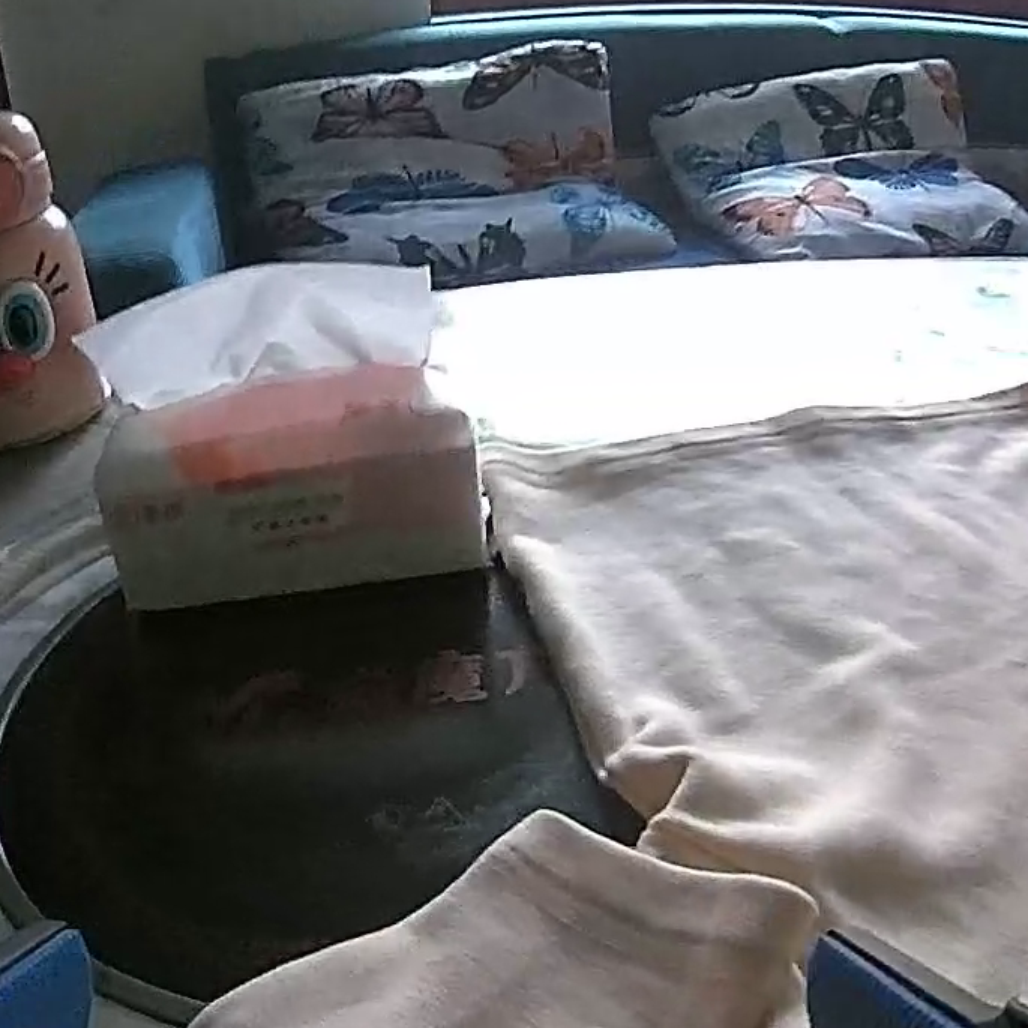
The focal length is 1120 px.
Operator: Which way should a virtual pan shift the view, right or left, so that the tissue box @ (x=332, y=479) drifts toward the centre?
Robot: left
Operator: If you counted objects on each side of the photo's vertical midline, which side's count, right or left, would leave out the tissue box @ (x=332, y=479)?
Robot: right
